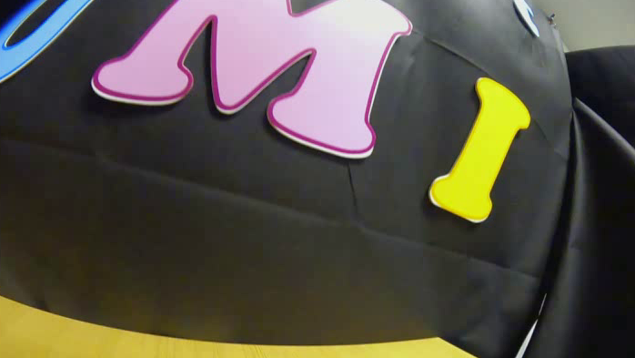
> Can you tell how far the point at [529, 103] is from the camera (cm)? Answer in a sentence.
I'd estimate 51.0 cm.
> Which lies at the greater depth: the point at [424, 249] or the point at [505, 285]? Tell me briefly.
The point at [505, 285], I'd say.
> Could you tell me how far apart the point at [505, 285] and the point at [529, 103] really are (cm)? Tell me briefly.
roughly 48.5 cm
> From the camera's point of view, which is nearer: the point at [306, 265] or the point at [558, 292]? Tell me briefly.
The point at [306, 265], I think.
> What's the straight distance from the point at [558, 292] over to the point at [424, 249] (cm)? Tell me briefly.
Just about 49.3 cm.
> At what distance from the camera does the point at [487, 143] appear (cm)? Answer in a sentence.
That's 46.4 cm.
